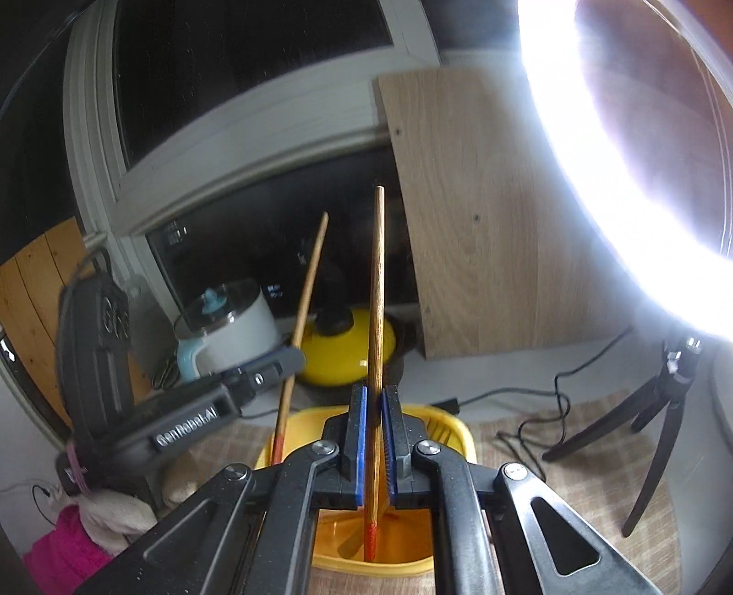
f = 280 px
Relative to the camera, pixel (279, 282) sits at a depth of 21.6 inches.
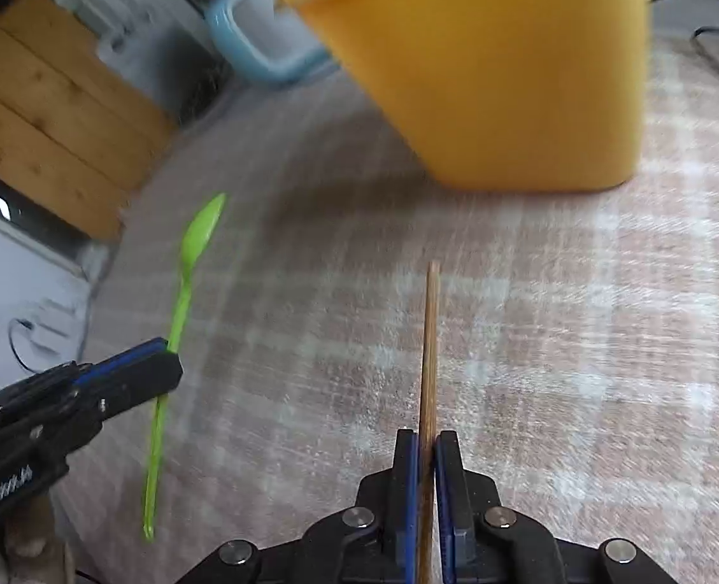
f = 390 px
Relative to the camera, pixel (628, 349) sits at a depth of 5.0 inches.
